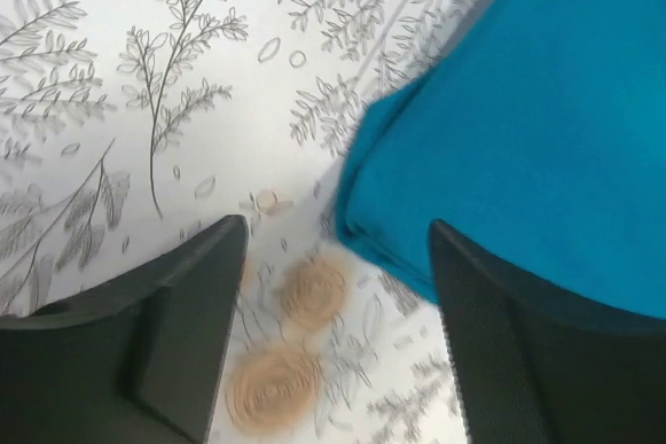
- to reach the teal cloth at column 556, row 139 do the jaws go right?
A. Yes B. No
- A
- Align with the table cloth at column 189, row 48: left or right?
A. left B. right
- A
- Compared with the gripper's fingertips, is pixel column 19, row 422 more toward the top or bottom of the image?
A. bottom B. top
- A
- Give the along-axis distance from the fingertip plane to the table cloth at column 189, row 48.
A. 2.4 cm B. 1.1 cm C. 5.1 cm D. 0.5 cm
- C
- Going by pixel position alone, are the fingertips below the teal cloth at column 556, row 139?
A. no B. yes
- B
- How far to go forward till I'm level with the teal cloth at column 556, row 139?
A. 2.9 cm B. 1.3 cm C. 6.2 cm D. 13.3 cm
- C
